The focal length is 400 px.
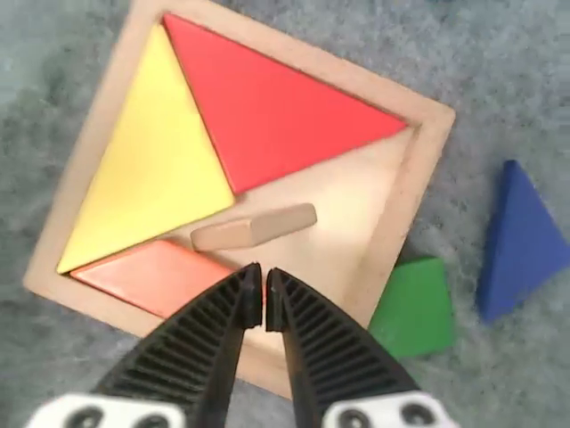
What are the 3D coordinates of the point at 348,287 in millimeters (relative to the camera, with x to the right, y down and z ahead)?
(27, 31, 160)

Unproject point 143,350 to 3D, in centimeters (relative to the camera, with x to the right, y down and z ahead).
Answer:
(-3.0, 3.0, 8.8)

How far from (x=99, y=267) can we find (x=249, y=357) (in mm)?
65

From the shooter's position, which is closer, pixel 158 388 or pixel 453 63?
pixel 158 388

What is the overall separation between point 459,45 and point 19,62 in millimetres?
171

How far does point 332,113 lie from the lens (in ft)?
0.50

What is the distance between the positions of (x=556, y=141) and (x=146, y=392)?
0.18 meters

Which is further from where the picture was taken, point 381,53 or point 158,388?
point 381,53

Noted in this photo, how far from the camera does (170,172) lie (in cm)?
14.9

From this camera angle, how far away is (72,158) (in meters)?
0.15

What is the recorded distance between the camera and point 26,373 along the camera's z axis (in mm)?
162

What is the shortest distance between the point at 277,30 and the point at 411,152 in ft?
0.23

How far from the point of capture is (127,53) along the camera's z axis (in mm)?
148

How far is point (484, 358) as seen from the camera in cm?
17.1

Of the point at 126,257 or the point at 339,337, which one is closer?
the point at 339,337

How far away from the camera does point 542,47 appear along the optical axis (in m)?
0.17

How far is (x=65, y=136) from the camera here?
0.16 m

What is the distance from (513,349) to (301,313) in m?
0.12

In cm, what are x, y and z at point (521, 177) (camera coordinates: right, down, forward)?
(9.4, -1.2, 15.9)

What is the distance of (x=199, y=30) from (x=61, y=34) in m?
0.05

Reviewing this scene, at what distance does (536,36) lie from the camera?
16.6cm
